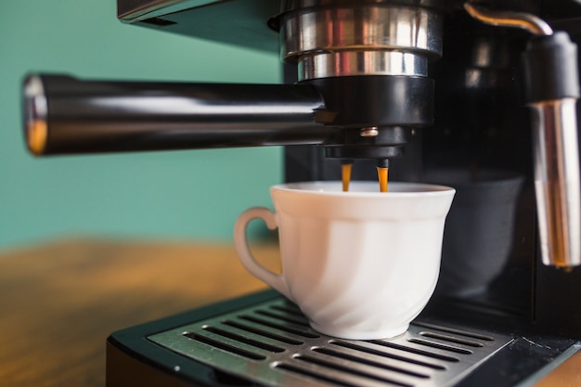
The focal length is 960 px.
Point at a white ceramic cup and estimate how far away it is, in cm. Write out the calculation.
Location: (355, 252)
Opposite edges: (236, 247), (438, 256)
Span in the image = √((438 − 236)² + (256 − 247)²) = 202 px
Physical span ≈ 8.7 cm
Depth = focal length × physical span ÷ span in the image = 960 × 8.7 ÷ 202 = 41.3 cm
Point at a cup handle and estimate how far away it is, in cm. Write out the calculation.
Location: (247, 252)
Opposite edges: (246, 210), (288, 297)
Span in the image = √((288 − 246)² + (297 − 210)²) = 97 px
Physical span ≈ 4.6 cm
Depth = focal length × physical span ÷ span in the image = 960 × 4.6 ÷ 97 = 45.5 cm
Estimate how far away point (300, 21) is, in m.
0.405
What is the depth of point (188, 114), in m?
0.355
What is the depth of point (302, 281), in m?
0.423
